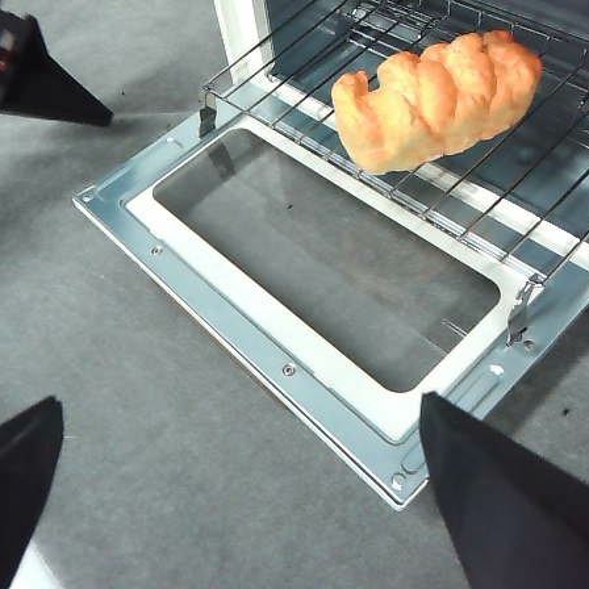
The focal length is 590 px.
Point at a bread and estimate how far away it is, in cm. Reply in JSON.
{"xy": [454, 96], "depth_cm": 30.1}
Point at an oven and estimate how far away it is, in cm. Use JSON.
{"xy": [366, 292], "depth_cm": 37.9}
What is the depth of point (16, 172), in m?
0.51
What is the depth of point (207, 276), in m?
0.36
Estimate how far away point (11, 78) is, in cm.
41.0
